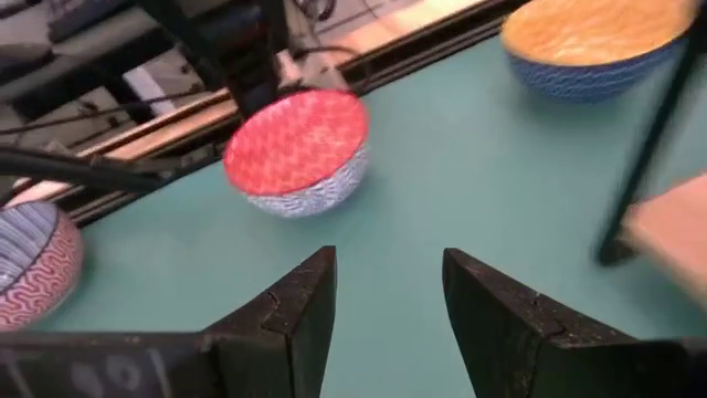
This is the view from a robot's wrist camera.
How far to the side of the end effector does the striped bowl at (40, 236) lie?
29.6 cm to the left, roughly.

how far away is the striped bowl at (40, 236) from the camera in this shot
Approximately 31.9 cm.

